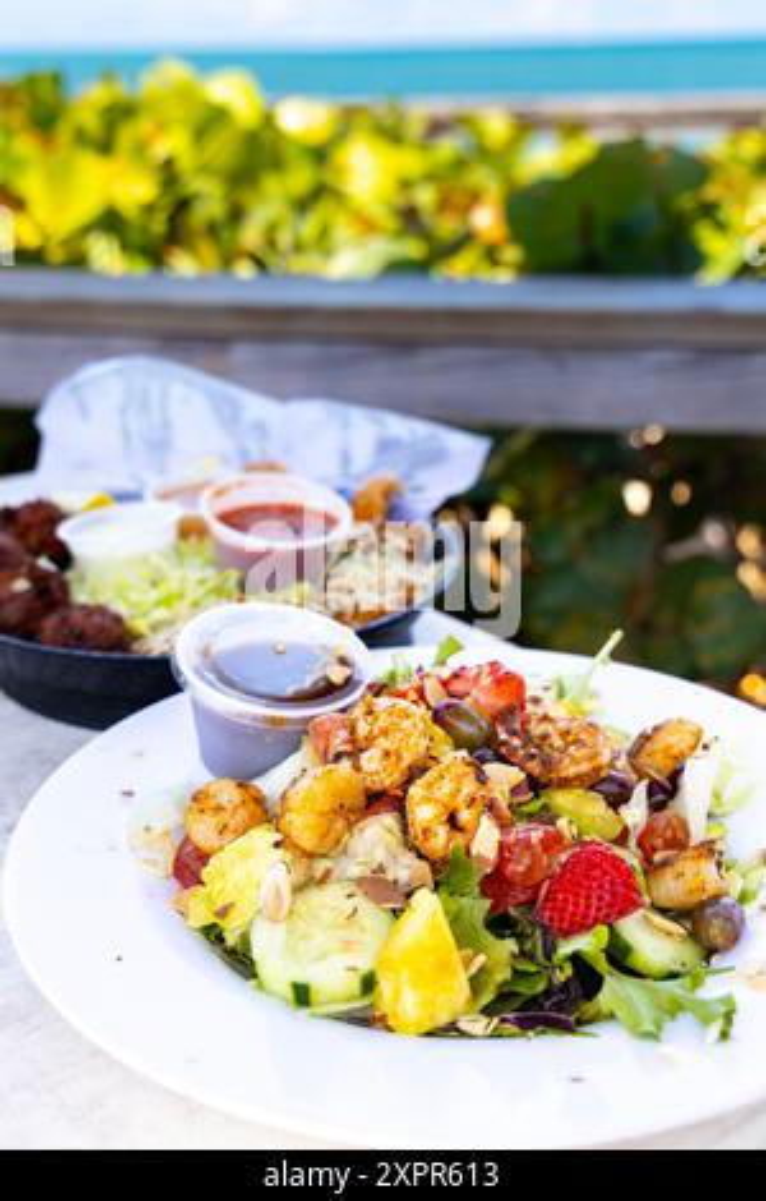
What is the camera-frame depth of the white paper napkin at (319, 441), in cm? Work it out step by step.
Opposite edges: (37, 421), (488, 452)
Real span across the line of sight: about 22.5 cm
Apparent span = sqrt((488 - 37)^2 + (452 - 421)^2) = 452 px
Focal length: about 1820 px
Distance from the camera = focal length * real span / apparent span = 1820 * 22.5 / 452 = 90.6 cm
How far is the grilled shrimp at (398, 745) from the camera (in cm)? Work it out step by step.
Opposite edges: (392, 698), (392, 793)
Real span across the line of sight: about 2.8 cm
Apparent span = 793 - 698 = 95 px
Distance from the camera = focal length * real span / apparent span = 1820 * 2.8 / 95 = 53.6 cm
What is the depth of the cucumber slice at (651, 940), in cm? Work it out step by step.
Opposite edges: (613, 925), (700, 967)
Real span across the line of sight: about 2.7 cm
Apparent span = sqrt((700 - 613)^2 + (967 - 925)^2) = 97 px
Distance from the camera = focal length * real span / apparent span = 1820 * 2.7 / 97 = 50.7 cm
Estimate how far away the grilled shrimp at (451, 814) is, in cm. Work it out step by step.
Opposite edges: (446, 755), (446, 861)
Real span across the line of sight: about 3.0 cm
Apparent span = 861 - 755 = 106 px
Distance from the camera = focal length * real span / apparent span = 1820 * 3.0 / 106 = 51.5 cm
